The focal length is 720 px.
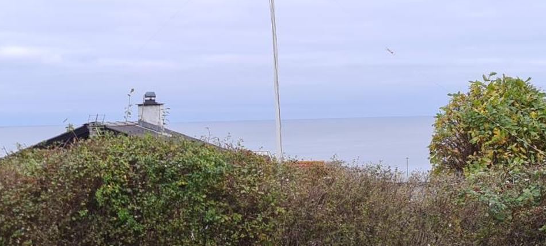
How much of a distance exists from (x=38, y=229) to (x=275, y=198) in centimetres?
202

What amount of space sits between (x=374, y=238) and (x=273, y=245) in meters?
0.89

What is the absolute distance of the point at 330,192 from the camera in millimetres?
6257

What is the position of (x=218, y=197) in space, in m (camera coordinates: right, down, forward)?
(-0.46, 0.63, 6.05)

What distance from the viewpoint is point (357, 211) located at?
6.26m

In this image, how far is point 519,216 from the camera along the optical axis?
6.00 m

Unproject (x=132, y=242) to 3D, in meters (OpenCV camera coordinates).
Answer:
(-1.19, 1.01, 6.00)

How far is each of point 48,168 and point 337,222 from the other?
100 inches

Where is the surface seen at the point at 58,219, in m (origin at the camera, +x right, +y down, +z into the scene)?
(-1.82, 0.82, 6.02)

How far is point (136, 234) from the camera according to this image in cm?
599

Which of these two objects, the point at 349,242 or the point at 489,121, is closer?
the point at 349,242

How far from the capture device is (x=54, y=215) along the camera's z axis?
601 centimetres

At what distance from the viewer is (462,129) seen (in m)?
12.8

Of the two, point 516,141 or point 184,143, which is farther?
point 516,141

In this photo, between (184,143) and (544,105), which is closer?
(184,143)

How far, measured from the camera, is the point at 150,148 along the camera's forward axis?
6.23 m

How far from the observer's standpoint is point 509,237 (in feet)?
20.0

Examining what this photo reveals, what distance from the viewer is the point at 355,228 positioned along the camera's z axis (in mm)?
6219

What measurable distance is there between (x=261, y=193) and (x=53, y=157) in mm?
1850

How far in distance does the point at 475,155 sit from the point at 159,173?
25.6ft

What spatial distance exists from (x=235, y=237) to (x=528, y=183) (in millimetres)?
2523
